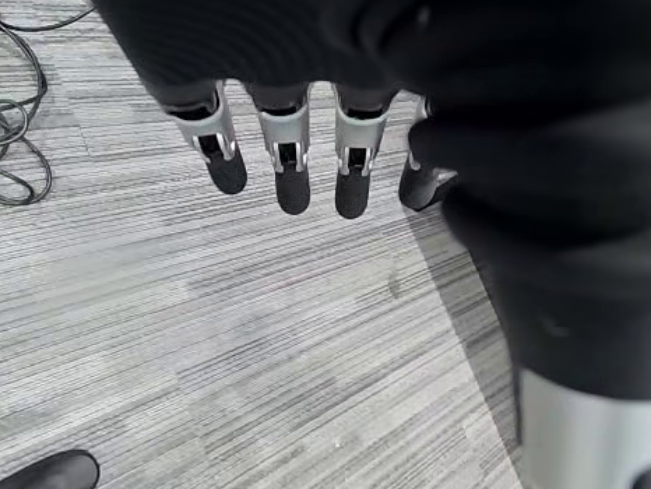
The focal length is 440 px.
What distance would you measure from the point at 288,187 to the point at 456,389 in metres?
0.775

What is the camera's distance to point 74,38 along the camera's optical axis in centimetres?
65.2

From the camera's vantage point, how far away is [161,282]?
0.623 metres

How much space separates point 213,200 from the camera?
0.689 m

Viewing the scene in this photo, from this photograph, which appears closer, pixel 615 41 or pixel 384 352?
pixel 615 41

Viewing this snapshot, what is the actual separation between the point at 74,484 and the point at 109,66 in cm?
56.7

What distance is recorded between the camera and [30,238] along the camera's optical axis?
570mm

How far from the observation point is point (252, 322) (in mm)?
669

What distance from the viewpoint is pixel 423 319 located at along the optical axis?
0.843 m

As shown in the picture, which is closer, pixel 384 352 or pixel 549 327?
pixel 549 327

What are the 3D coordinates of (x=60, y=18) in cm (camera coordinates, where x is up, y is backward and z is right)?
(32.4, -65.0, -38.0)

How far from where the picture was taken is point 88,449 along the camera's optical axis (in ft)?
1.779

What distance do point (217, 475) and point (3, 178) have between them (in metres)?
0.483

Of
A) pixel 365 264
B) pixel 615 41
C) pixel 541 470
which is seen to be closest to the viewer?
pixel 615 41

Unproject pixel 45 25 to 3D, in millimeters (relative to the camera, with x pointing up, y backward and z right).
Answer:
(307, -637, -394)

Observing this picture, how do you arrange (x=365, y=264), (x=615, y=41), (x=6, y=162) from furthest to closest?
(x=365, y=264) > (x=6, y=162) > (x=615, y=41)

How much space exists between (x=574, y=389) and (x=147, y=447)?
2.048ft

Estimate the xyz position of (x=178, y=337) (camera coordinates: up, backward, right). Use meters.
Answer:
(-0.131, -0.615, -0.207)

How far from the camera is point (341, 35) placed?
0.069 metres

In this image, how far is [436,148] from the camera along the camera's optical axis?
67 mm

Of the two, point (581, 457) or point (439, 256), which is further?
point (439, 256)

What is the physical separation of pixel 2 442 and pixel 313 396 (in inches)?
15.79

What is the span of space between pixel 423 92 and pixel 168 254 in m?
0.621
